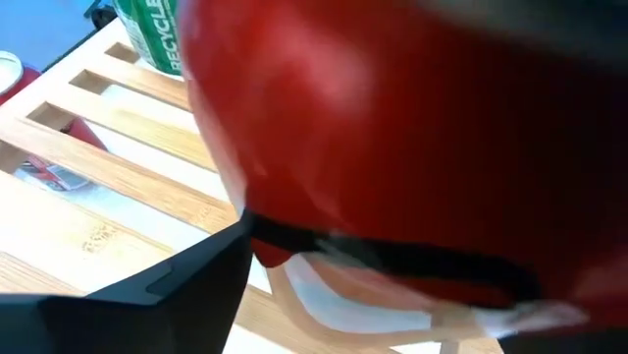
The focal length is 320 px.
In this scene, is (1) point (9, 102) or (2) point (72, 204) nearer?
(2) point (72, 204)

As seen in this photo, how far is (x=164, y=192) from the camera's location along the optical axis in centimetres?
13.6

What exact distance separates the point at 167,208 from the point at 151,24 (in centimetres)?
8.4

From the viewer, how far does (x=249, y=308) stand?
0.115 metres

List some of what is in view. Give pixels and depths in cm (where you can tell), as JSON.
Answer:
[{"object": "slats", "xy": [108, 168], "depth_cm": 14.2}, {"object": "red can", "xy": [412, 128]}]

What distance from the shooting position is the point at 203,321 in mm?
74

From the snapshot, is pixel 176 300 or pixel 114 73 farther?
pixel 114 73

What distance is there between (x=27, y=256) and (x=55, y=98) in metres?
0.087

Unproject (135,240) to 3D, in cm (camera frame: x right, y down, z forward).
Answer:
(-7.2, 2.4, 12.5)

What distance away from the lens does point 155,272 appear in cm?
6.8

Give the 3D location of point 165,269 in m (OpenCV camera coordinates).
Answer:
(-0.033, 0.020, 0.070)

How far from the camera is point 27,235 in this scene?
124 mm

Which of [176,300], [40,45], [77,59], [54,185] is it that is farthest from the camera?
[40,45]

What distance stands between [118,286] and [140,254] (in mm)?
66

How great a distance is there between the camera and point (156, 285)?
6.3cm

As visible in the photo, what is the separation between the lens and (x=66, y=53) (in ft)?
5.355

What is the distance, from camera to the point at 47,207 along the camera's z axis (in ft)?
0.427
